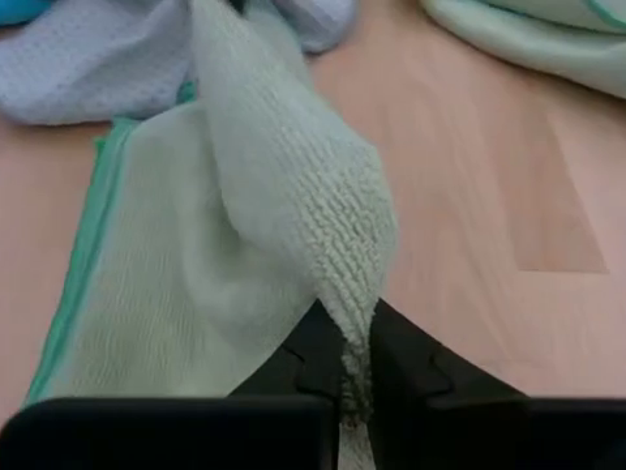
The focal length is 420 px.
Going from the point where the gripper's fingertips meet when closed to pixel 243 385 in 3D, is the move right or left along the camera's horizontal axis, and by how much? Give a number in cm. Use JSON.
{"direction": "left", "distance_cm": 1.8}

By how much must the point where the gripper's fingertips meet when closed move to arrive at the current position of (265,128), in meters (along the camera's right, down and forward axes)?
(-0.021, -0.049, 0.009)

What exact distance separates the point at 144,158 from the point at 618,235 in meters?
0.253

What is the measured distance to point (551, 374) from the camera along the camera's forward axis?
0.615 feet

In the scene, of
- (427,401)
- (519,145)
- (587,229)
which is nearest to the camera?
(427,401)

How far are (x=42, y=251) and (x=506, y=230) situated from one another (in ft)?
0.767

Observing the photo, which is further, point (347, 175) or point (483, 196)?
point (483, 196)

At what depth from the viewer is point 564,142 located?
10.43 inches

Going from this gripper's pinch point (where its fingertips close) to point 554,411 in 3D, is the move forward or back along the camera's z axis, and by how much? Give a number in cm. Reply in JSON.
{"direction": "back", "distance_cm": 7.4}

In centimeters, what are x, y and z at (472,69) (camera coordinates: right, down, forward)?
(11.1, -11.5, 29.5)

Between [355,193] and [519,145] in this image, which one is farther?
[519,145]

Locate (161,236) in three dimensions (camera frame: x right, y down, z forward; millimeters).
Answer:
(-68, 1, 185)

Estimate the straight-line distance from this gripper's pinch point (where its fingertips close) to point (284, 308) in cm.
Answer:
2.3

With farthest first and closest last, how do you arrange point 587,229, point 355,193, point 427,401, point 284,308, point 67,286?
point 587,229 → point 67,286 → point 284,308 → point 355,193 → point 427,401

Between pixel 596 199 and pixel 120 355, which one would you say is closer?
pixel 120 355

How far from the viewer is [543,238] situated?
0.226 metres

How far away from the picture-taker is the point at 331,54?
0.957 ft

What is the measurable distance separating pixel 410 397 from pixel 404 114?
231mm

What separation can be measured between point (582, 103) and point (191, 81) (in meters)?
0.256

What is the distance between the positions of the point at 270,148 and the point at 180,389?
0.098 m

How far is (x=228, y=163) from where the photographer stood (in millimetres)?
127

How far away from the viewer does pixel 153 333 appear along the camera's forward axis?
167 millimetres

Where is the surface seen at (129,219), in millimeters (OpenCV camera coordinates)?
(-86, -7, 195)

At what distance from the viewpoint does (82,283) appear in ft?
0.608

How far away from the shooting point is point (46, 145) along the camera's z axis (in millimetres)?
229

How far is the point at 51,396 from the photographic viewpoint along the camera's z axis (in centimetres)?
15.9

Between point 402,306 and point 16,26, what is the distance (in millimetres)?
307
